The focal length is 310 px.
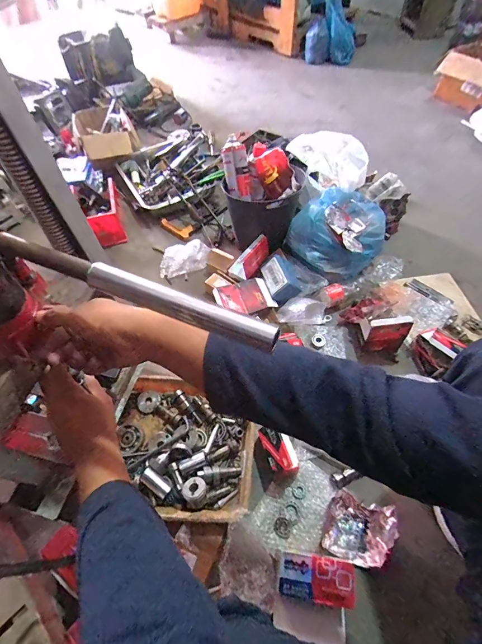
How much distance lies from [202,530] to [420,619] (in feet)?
1.303

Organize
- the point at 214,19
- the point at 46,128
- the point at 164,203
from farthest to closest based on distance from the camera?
1. the point at 214,19
2. the point at 46,128
3. the point at 164,203

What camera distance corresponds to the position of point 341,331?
2.894 ft

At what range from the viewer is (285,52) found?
1928 mm

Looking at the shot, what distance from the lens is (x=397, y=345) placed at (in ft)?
2.629

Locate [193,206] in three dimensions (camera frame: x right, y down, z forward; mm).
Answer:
(-170, -410, 1119)

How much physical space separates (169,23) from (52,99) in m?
1.260

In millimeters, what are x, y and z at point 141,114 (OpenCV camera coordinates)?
(-486, -1010, 1534)

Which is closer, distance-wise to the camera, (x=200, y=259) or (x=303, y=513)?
(x=303, y=513)

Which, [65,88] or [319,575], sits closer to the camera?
[319,575]

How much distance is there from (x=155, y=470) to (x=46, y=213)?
20.32 inches

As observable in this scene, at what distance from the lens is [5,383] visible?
38.6 cm

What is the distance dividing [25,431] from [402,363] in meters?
0.835

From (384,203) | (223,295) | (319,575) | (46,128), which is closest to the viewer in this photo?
(319,575)

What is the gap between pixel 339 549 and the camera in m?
0.601

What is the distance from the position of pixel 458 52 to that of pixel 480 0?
32.1 cm

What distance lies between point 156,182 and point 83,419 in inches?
37.53

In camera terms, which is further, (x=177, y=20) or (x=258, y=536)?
(x=177, y=20)

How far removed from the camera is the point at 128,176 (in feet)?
4.007

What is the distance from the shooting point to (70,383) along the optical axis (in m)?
0.431

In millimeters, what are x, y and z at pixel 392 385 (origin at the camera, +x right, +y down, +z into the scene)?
(149, 62, 310)

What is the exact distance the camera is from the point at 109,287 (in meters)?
0.295

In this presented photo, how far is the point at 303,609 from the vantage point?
0.551m
